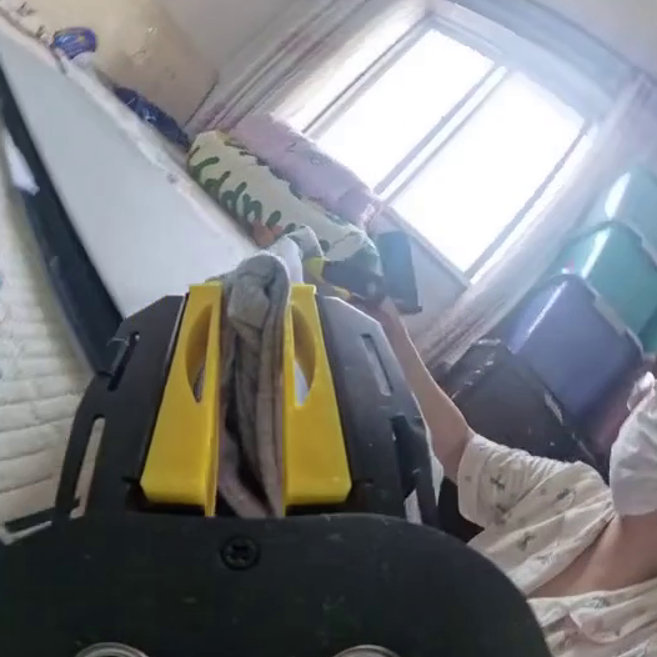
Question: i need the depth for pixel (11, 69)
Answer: 1.3 ft

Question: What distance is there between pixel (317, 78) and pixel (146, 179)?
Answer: 6.6 ft

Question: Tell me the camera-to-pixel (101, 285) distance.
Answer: 0.9 ft

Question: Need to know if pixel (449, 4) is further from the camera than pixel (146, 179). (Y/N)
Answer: Y

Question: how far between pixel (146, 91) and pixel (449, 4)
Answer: 8.4 ft

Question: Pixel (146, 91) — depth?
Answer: 6.6 ft

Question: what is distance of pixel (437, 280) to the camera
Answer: 6.6 ft

